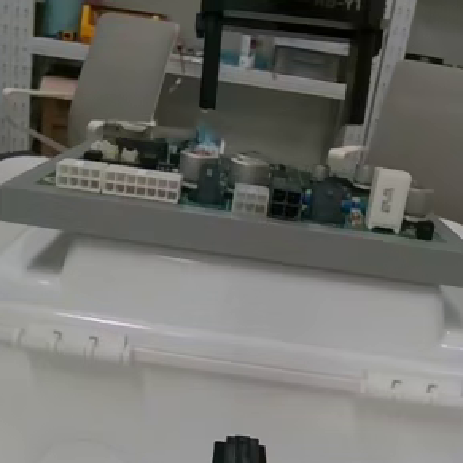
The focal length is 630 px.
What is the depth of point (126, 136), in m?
0.37
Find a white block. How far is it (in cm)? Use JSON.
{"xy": [387, 201], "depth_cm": 26.4}
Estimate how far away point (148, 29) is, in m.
1.89
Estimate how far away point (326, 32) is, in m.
0.39
